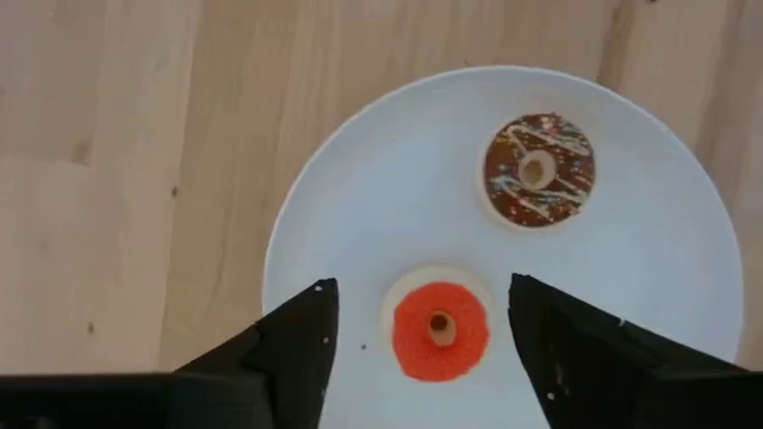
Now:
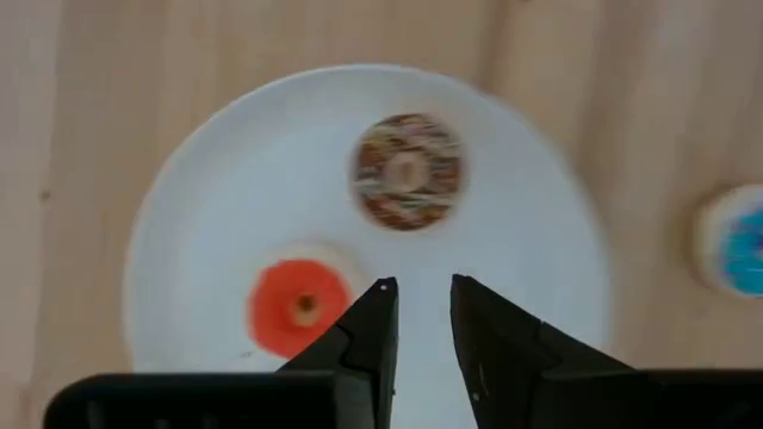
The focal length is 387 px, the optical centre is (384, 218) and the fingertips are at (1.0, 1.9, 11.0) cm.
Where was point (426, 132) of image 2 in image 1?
[559, 131]
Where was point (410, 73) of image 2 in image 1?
[549, 75]
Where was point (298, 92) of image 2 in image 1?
[432, 93]
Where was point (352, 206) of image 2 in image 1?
[481, 206]
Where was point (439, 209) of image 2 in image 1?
[573, 205]
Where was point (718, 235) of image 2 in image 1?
out of view
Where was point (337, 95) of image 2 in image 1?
[474, 96]
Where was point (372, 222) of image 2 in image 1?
[499, 220]
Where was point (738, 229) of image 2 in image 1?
out of view
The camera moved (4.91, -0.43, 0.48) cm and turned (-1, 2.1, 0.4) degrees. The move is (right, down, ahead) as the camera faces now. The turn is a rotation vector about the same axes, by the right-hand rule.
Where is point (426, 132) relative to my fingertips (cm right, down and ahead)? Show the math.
In image 1: (559, 131)
Lens distortion: small
Without the rotation = (559, 131) rotated by (1, -2.1, -0.4) degrees = (542, 124)
Shift in x = 542 - 426 = 116 px
Pixels from centre = 542 - 384 = 158 px
Depth = (focal length × move right - pixels from centre × move ahead) / shift = (387 × 4.91 - 158 × 0.48) / 116 = (1900.17 - 75.84) / 116 = 1824.33 / 116 = 15.7 cm
Right of the camera = (x - centre x) × depth / focal length = (426 - 384) × 15.7 / 387 = 1.7 cm
Down from the camera = (y - centre y) × depth / focal length = (132 - 218) × 15.7 / 387 = -3.5 cm
Offset = (right, down, depth) - fingertips = (1.7, -3.5, 15.7) - (1.0, 1.9, 11.0) = (0.7, -5.4, 4.7) cm
Is that point where the fingertips would close? no
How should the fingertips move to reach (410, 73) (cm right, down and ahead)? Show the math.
In image 1: (549, 75)
Lens distortion: small
Without the rotation = (549, 75) rotated by (1, -2.1, -0.4) degrees = (532, 68)
Shift in x = 532 - 410 = 122 px
Pixels from centre = 532 - 384 = 148 px
Depth = (focal length × move right - pixels from centre × move ahead) / shift = (387 × 4.91 - 148 × 0.48) / 122 = (1900.17 - 71.04) / 122 = 1829.13 / 122 = 15.0 cm
Right of the camera = (x - centre x) × depth / focal length = (410 - 384) × 15.0 / 387 = 1.0 cm
Down from the camera = (y - centre y) × depth / focal length = (73 - 218) × 15.0 / 387 = -5.6 cm
Offset = (right, down, depth) - fingertips = (1.0, -5.6, 15.0) - (1.0, 1.9, 11.0) = (0.0, -7.5, 4.0) cm
Is that point where the fingertips would close? no
